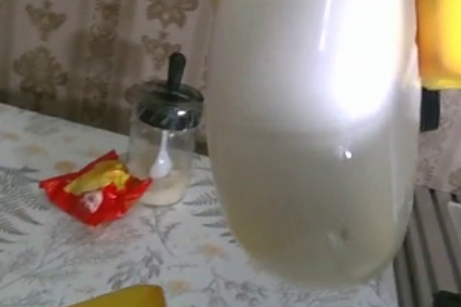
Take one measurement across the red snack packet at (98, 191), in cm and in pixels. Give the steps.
Physical size: about 7.1 cm
Opposite edges: (59, 208), (134, 176)
Apparent size = sqrt((134 - 59)^2 + (208 - 176)^2) = 82 px
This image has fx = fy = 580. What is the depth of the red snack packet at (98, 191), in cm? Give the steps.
Distance from the camera = focal length * physical size / apparent size = 580 * 7.1 / 82 = 50.2 cm
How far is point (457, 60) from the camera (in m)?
0.083
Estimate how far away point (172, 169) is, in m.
0.562
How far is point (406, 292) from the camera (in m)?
0.546
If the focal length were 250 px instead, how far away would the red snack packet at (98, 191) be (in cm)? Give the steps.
Distance from the camera = focal length * physical size / apparent size = 250 * 7.1 / 82 = 21.6 cm
